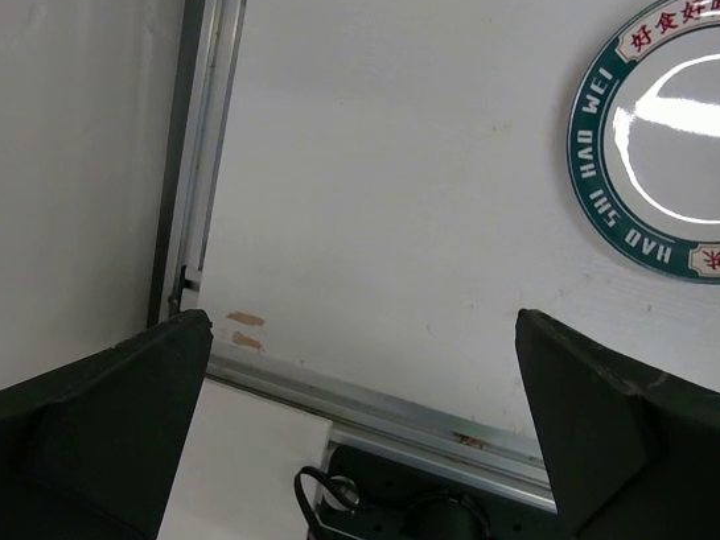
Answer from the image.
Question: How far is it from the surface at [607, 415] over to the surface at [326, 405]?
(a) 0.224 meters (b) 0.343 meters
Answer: (b)

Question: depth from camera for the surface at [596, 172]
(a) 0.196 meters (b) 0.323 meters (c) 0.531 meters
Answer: (b)

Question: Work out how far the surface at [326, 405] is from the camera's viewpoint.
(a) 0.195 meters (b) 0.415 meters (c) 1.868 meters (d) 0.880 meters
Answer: (b)

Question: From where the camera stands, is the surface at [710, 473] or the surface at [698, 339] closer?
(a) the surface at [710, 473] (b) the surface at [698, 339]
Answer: (a)

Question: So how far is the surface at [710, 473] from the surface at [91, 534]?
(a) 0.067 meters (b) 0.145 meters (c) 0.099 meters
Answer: (c)

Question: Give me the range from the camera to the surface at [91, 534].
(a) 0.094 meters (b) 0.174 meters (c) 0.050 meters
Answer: (a)

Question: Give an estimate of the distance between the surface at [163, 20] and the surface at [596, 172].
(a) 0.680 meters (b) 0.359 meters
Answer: (b)

